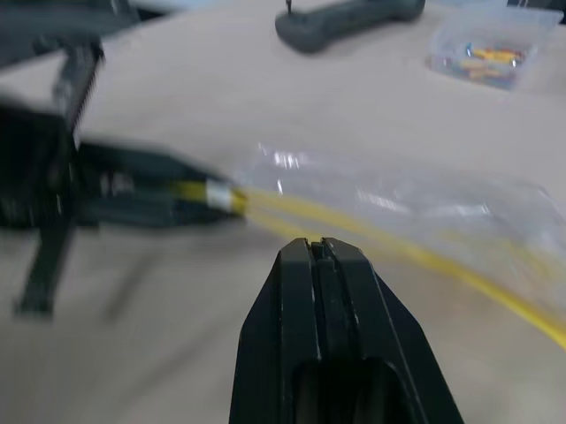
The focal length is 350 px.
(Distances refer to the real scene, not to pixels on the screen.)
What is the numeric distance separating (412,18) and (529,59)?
175 mm

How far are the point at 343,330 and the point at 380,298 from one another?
0.010m

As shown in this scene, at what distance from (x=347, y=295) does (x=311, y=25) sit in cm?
43.3

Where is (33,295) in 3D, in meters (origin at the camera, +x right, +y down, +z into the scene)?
(-0.101, 0.033, 0.139)

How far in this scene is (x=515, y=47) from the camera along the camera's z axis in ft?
1.265

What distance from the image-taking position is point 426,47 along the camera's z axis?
424 millimetres

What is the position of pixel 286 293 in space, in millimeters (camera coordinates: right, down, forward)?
(1, 15, 67)

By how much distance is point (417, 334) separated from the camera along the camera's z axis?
6.2cm

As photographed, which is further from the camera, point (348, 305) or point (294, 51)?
point (294, 51)

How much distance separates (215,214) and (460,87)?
312mm

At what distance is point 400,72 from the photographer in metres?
0.385

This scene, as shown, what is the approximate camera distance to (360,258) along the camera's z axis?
0.251 ft

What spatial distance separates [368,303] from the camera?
6.5 cm

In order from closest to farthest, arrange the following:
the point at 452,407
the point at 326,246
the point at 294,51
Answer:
the point at 452,407
the point at 326,246
the point at 294,51

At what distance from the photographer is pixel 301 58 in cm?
43.2

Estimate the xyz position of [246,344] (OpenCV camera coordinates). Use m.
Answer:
(-0.006, 0.023, 0.061)

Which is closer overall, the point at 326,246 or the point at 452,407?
the point at 452,407

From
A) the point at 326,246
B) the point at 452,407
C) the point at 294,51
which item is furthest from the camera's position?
the point at 294,51

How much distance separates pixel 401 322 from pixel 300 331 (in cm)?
1.9

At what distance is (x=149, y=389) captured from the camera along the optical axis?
17.1 cm

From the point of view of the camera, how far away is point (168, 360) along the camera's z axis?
0.591ft

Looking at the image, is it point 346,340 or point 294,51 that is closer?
point 346,340
